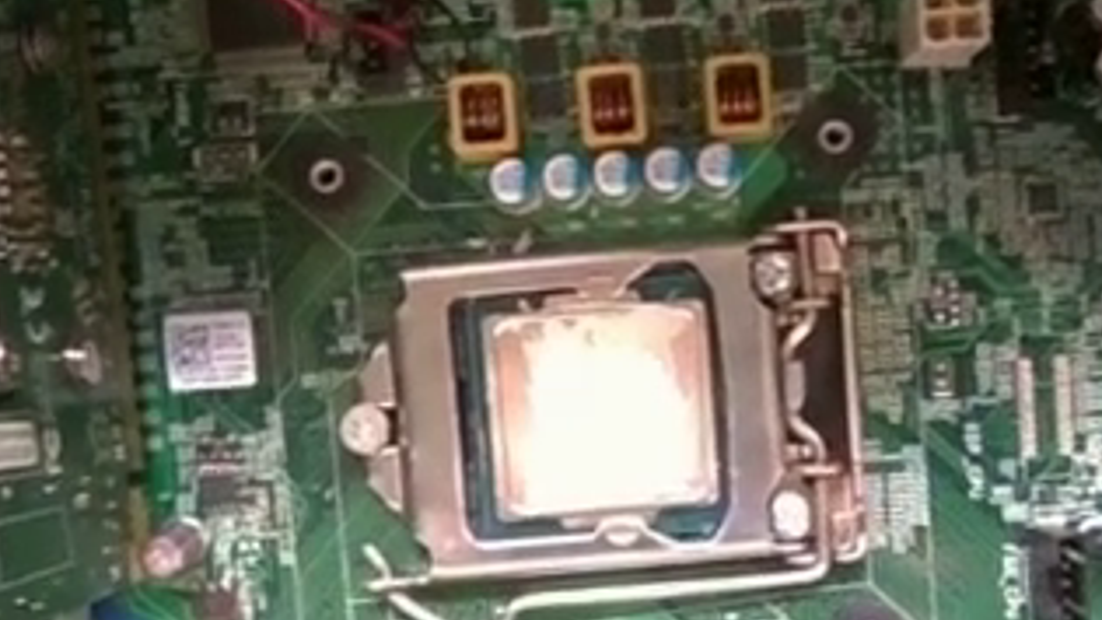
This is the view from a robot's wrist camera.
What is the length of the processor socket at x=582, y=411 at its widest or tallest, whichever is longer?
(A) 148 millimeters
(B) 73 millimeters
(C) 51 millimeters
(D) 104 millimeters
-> B
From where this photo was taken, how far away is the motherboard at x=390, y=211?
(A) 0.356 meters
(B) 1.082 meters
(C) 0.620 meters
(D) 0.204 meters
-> D
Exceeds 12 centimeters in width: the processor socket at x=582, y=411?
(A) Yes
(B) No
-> B
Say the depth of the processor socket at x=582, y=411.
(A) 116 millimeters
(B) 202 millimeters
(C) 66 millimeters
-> B
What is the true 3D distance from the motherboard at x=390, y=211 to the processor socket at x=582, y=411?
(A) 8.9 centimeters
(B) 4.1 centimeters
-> B
